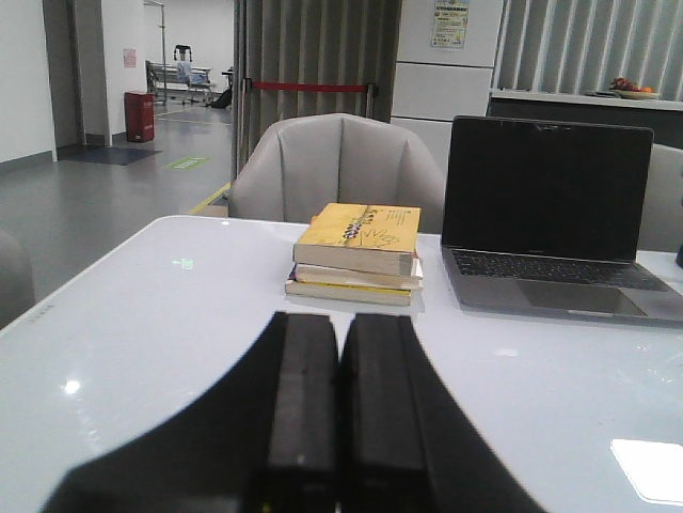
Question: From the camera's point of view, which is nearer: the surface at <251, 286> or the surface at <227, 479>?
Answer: The surface at <227, 479>

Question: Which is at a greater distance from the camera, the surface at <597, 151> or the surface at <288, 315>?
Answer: The surface at <597, 151>

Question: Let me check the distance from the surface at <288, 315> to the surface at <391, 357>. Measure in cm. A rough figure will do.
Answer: 3 centimetres

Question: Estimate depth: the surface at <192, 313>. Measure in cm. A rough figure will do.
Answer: 58 centimetres

